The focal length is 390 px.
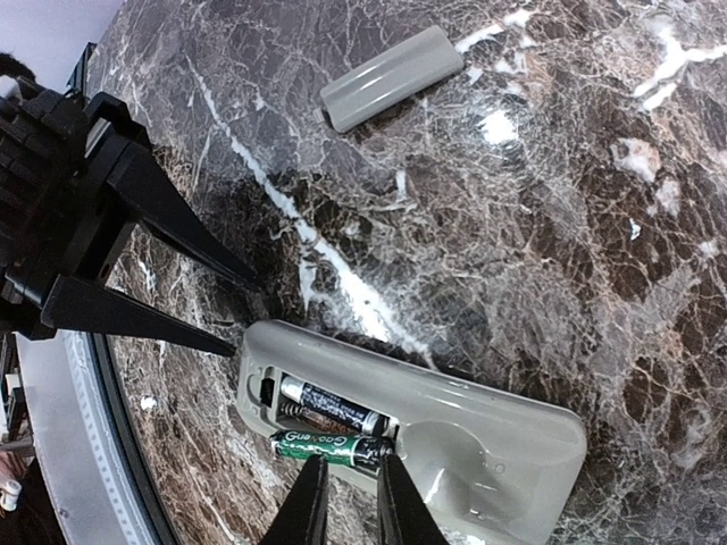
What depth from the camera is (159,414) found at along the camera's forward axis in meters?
0.225

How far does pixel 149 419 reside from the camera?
234 mm

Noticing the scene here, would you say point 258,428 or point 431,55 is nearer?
point 431,55

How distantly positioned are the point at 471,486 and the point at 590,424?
0.042 metres

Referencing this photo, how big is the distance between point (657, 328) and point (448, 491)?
7.9 centimetres

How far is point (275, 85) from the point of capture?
17.6 centimetres

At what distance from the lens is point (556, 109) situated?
0.107 meters

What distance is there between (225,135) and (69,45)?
47.0cm

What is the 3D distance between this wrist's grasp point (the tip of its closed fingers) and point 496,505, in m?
0.044

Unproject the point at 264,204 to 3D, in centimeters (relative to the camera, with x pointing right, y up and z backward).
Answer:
(-4.1, 3.2, -17.5)

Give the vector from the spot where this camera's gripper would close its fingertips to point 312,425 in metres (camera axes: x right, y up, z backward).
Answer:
(-0.014, -0.002, -0.037)

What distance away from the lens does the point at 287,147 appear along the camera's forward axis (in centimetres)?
16.8

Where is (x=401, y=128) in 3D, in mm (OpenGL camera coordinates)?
(18, 54, -138)

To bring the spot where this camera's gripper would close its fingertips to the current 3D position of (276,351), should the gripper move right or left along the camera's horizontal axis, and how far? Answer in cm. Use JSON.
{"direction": "left", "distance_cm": 2.9}

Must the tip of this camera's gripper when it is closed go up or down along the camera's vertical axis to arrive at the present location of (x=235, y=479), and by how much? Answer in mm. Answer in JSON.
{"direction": "down", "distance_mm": 59}

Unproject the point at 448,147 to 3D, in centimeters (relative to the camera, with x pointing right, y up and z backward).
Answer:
(3.3, 4.4, -12.8)

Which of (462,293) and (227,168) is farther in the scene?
(227,168)

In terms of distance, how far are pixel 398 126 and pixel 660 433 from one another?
0.457 ft

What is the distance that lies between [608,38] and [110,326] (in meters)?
0.201

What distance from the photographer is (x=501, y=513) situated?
93mm

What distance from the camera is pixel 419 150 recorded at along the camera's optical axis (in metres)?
0.134

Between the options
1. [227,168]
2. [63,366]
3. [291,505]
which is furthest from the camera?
[63,366]

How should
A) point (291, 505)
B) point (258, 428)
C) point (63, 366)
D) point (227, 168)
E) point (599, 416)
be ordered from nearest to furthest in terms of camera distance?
point (291, 505)
point (599, 416)
point (258, 428)
point (227, 168)
point (63, 366)

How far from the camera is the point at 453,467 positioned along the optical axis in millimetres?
101

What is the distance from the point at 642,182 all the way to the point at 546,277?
0.043 metres

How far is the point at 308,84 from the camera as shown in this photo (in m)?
0.164

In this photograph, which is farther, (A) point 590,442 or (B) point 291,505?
(A) point 590,442
